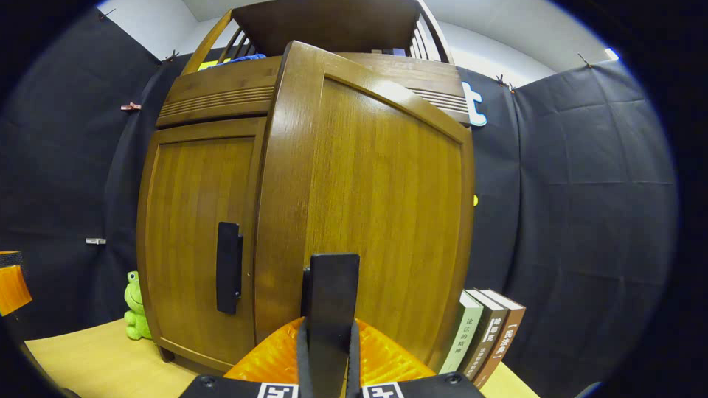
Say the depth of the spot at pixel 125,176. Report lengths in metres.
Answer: It's 0.600 m away.
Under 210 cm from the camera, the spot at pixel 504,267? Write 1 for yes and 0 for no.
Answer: 1
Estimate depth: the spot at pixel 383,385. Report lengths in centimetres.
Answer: I'd estimate 5.8 cm.
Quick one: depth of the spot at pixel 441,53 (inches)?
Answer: Maybe 14.8 in.
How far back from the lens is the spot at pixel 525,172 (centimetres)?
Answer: Close to 92.7 cm.
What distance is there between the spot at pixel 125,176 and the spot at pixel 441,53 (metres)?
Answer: approx 1.120 m
